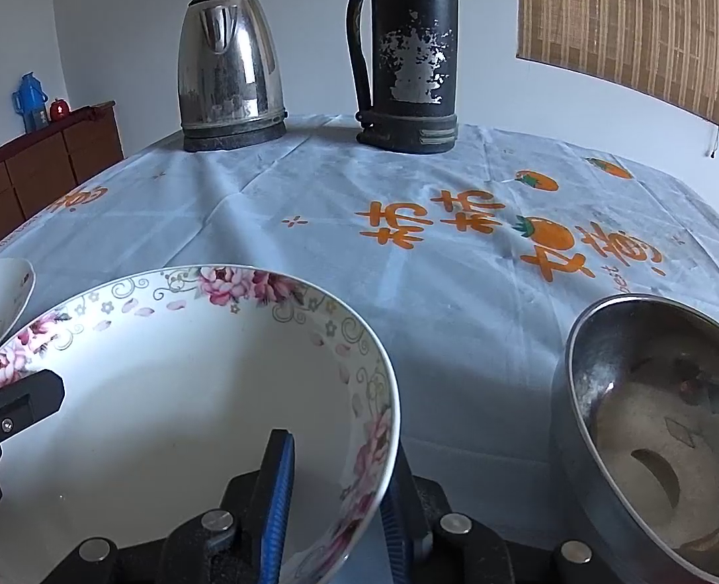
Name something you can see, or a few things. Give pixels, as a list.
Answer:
- steel bowl (689,452)

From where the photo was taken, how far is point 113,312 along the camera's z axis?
0.170 m

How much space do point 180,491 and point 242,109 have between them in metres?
0.522

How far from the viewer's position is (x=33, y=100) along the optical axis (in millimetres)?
1585

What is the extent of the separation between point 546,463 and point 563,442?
55mm

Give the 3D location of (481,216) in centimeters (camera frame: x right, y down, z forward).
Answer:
(10.5, -6.6, 33.6)

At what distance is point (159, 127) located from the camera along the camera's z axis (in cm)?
197.0

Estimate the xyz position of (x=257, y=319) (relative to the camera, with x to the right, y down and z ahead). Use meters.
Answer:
(-0.045, 0.012, 0.177)

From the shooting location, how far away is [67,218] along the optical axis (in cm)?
36.8

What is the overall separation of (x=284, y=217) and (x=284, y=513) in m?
0.274

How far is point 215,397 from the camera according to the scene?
0.520 ft

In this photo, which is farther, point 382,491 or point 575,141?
point 575,141

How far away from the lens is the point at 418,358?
19.9 cm

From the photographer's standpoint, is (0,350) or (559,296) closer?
(0,350)

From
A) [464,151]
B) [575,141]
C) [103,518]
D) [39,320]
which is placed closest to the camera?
[103,518]

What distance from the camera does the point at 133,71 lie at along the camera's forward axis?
69.97 inches

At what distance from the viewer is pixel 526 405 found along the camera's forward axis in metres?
0.174

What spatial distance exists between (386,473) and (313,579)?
0.031 meters
